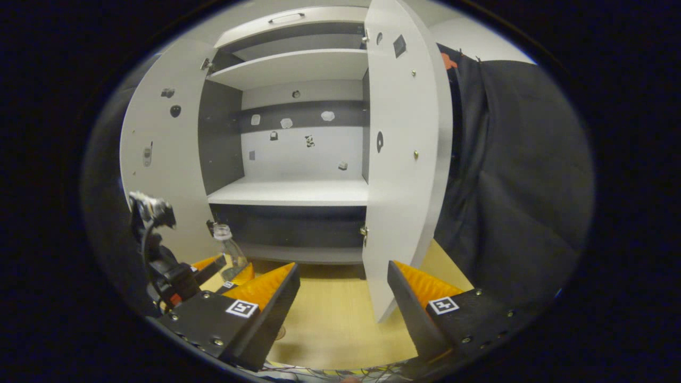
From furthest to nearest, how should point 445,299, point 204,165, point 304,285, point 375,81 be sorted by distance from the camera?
point 304,285 → point 204,165 → point 375,81 → point 445,299

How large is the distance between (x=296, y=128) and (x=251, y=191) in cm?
33.6

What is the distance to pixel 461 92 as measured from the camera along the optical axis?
548 millimetres

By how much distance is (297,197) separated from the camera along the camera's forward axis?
43.0 cm

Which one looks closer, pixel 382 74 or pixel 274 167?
pixel 382 74

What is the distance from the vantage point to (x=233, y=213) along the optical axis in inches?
23.14

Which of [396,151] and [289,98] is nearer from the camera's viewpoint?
[396,151]

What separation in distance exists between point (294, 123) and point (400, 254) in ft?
2.07

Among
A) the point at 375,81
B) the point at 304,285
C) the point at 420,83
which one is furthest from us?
the point at 304,285

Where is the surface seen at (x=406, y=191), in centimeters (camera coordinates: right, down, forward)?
(7.9, -0.6, 19.5)

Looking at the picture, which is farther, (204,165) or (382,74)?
(204,165)

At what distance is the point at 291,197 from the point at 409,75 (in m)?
0.39

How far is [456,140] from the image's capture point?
0.68 meters

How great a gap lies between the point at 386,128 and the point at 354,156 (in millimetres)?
416

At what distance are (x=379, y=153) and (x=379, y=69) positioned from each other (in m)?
0.19

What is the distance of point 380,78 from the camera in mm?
234

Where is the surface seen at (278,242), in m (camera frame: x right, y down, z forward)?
(-0.231, 0.196, 0.573)

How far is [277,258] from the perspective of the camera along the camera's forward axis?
0.50 metres

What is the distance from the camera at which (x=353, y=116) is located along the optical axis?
601 millimetres

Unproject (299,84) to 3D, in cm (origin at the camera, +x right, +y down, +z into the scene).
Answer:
(-17.1, -51.5, 54.0)

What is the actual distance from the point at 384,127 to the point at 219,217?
1.968 feet

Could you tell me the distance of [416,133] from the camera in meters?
0.15

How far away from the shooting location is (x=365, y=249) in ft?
1.53
